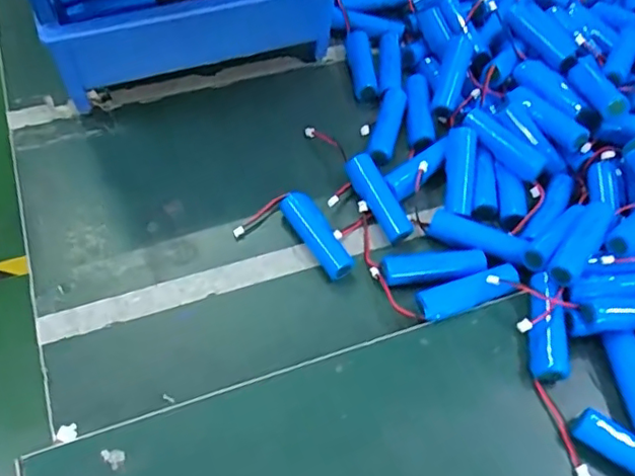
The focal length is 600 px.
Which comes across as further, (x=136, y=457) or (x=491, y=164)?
(x=491, y=164)

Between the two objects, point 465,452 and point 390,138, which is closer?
point 465,452

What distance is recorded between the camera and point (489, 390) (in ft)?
1.137

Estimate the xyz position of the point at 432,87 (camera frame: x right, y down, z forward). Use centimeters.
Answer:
(8.9, -11.6, 46.1)

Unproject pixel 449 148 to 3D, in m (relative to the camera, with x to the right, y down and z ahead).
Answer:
(0.096, -0.065, 0.435)

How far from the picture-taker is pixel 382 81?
481 millimetres

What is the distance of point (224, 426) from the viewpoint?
330 mm

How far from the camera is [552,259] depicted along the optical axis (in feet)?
1.203

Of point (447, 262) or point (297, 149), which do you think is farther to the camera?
point (297, 149)

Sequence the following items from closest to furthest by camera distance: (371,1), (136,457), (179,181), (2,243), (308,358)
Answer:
(136,457), (308,358), (179,181), (371,1), (2,243)

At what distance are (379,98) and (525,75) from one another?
113 millimetres

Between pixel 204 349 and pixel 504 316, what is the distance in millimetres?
187

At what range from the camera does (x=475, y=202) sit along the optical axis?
421mm

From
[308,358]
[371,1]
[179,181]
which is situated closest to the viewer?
[308,358]

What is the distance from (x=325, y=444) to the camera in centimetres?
32.6

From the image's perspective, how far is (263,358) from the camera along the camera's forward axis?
13.96 inches

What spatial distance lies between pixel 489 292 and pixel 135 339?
0.224 metres

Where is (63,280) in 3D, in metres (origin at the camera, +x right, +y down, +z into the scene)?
(-0.164, 0.027, 0.384)

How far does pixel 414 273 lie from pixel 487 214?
77mm

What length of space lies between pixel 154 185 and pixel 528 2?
1.128 ft

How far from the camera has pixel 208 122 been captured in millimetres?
467

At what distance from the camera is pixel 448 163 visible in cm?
43.1

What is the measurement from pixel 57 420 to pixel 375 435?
181 mm
